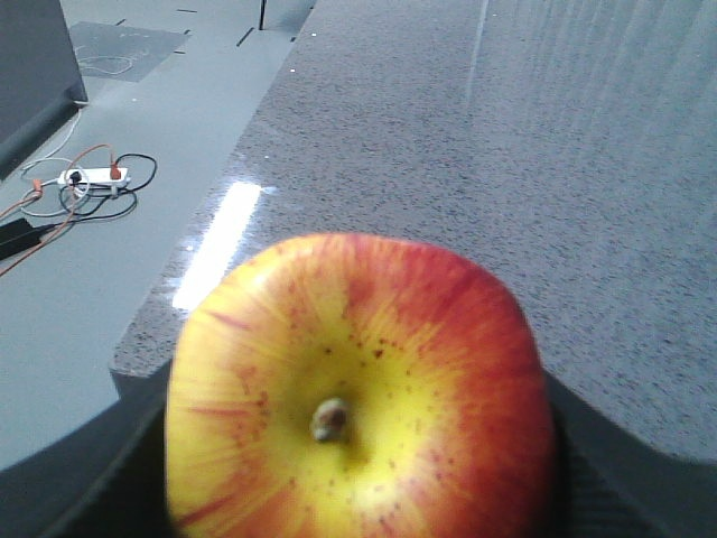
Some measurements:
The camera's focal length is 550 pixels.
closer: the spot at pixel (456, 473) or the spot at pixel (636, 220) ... spot at pixel (456, 473)
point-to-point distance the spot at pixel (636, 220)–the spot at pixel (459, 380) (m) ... 0.435
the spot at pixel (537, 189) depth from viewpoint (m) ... 0.487
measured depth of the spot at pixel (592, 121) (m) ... 0.593
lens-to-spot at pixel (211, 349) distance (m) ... 0.086
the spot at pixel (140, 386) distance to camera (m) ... 0.100
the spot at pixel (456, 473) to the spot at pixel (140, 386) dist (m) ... 0.058
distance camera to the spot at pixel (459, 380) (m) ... 0.085
